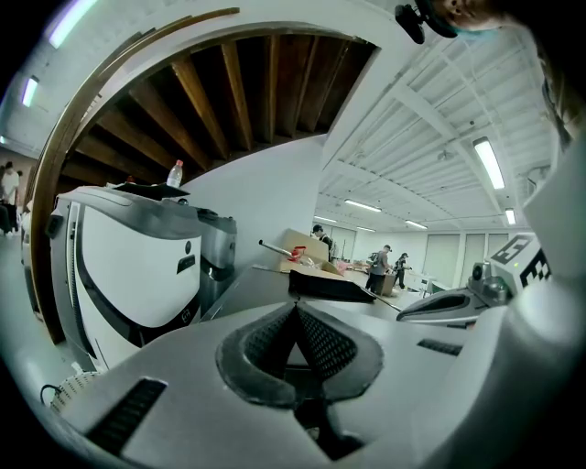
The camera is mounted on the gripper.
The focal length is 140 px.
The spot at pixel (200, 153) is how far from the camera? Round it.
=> That's 114 centimetres.
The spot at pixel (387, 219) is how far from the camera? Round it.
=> That's 421 centimetres.
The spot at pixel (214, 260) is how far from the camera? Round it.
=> That's 96 centimetres.
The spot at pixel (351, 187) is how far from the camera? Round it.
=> That's 304 centimetres.
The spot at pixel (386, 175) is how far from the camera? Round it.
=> That's 225 centimetres.
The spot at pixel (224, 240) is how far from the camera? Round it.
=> That's 103 centimetres.
